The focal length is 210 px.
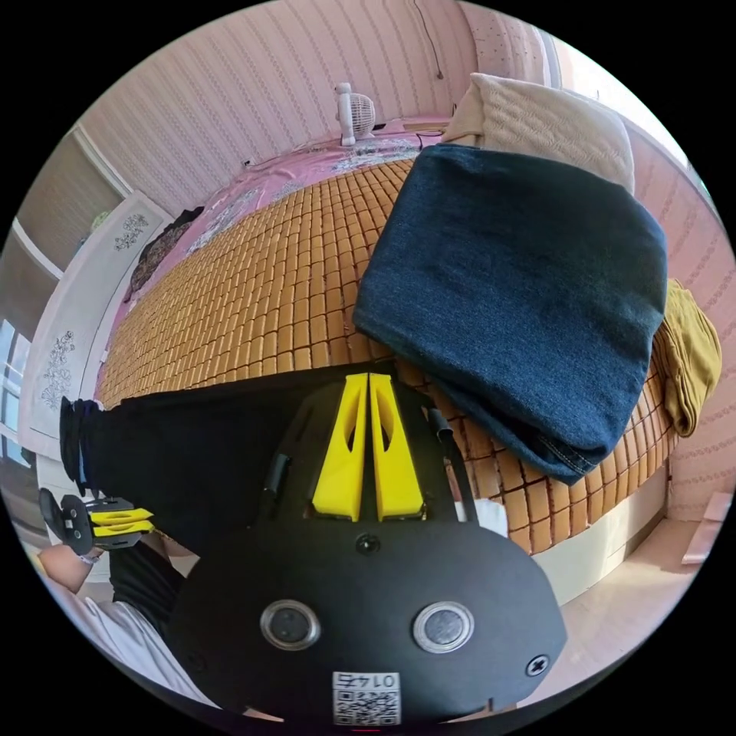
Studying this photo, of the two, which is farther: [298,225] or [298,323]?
[298,225]

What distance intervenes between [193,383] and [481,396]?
0.422m

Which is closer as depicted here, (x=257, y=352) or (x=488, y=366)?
(x=488, y=366)

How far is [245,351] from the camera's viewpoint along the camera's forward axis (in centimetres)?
28.6

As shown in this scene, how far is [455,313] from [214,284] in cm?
51.9

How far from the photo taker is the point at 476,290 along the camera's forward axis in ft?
0.517

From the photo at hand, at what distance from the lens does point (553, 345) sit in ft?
0.438

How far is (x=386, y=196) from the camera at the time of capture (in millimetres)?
352

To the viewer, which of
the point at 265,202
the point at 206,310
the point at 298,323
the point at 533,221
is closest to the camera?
the point at 533,221

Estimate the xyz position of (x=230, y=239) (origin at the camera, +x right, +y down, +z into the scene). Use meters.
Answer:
(-0.396, -0.381, 0.462)

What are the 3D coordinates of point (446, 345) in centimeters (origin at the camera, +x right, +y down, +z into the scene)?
(5.8, -2.2, 15.5)

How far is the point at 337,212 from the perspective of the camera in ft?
1.195

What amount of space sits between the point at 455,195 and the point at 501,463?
25.5cm

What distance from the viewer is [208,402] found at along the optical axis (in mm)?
262

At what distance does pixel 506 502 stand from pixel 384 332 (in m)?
0.193

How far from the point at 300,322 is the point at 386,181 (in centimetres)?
41.3

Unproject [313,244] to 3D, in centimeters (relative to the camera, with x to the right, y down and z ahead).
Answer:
(-10.0, -23.1, 33.7)

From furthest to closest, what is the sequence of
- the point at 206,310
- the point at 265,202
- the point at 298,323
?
the point at 265,202, the point at 206,310, the point at 298,323

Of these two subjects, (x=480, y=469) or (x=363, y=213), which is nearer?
(x=480, y=469)

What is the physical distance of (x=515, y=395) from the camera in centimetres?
12.8

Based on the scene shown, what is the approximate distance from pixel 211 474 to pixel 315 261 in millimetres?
355

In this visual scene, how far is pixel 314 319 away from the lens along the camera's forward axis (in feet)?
0.889

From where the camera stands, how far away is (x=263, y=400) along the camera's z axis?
0.239 meters
